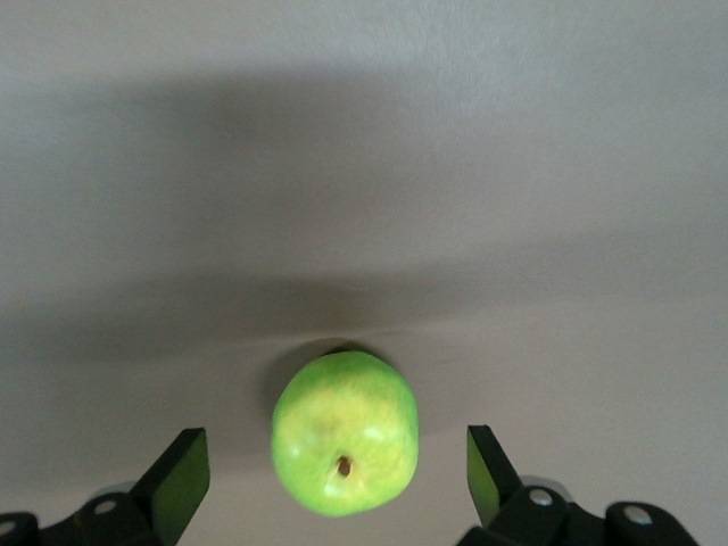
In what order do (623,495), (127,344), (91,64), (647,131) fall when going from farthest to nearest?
(623,495)
(127,344)
(647,131)
(91,64)

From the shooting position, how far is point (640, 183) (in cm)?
23.0

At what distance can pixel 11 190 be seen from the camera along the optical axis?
219 mm

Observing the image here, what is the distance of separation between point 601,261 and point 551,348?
0.199 ft

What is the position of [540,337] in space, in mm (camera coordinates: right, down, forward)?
(105, 38, 266)

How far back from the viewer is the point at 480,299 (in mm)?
254

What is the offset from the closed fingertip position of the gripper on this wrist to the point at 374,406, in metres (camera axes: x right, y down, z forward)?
(0.015, 0.005, 0.053)

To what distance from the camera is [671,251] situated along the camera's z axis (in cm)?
24.7

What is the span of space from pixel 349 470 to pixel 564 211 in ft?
0.574

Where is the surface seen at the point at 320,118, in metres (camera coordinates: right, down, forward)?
(-0.022, -0.075, 0.212)

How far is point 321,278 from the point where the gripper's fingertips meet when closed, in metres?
0.101

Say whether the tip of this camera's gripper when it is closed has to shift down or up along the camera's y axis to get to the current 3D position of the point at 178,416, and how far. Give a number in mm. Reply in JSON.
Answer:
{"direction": "down", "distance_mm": 31}

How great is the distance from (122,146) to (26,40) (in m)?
0.055

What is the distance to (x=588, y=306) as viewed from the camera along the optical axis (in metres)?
0.259

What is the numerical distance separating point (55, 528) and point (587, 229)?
0.252 meters

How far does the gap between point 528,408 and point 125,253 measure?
26.1cm

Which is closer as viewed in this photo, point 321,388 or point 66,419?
point 321,388

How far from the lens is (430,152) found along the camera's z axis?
0.220 metres

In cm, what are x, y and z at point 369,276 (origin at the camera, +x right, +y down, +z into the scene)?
(0.1, 0.1, 24.6)

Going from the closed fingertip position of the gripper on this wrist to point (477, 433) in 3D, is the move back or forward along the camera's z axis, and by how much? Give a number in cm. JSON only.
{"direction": "back", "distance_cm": 2.4}

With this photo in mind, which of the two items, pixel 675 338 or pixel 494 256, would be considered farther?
pixel 675 338

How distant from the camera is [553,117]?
216 mm

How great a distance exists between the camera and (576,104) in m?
0.213

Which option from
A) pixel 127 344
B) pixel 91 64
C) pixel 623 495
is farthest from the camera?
pixel 623 495

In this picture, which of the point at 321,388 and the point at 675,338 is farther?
the point at 675,338

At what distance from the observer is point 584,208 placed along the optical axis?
235 millimetres

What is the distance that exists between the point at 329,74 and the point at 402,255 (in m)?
0.098
